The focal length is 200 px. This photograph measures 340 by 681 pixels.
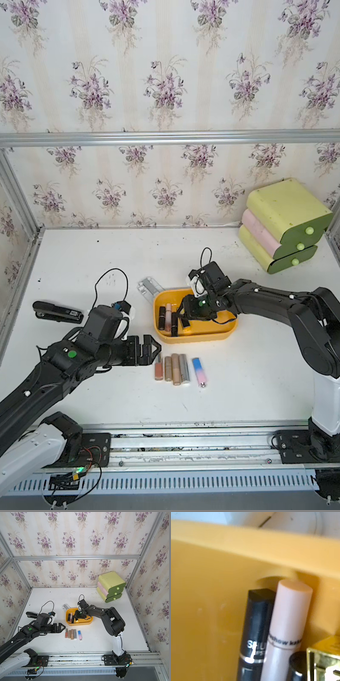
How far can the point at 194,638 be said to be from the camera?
12.8 centimetres

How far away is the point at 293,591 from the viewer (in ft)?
0.334

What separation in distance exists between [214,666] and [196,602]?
4.2 centimetres

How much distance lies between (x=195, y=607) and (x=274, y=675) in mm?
54

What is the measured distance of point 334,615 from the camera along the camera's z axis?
0.328 feet

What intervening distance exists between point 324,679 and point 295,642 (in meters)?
0.033

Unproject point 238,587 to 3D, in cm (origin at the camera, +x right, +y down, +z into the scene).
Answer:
(-0.8, -0.5, 12.4)

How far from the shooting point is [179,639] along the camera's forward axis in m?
0.124

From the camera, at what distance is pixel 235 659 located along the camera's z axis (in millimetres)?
143

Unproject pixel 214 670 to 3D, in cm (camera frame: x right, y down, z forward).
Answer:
(-2.3, 4.2, 13.9)

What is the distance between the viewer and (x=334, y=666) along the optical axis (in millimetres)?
75

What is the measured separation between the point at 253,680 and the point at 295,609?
2.14 inches

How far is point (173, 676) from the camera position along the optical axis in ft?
0.420

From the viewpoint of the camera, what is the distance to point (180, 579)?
10.6cm

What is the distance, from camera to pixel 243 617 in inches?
5.41

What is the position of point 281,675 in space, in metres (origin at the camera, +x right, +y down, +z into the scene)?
(0.015, 0.042, 0.117)
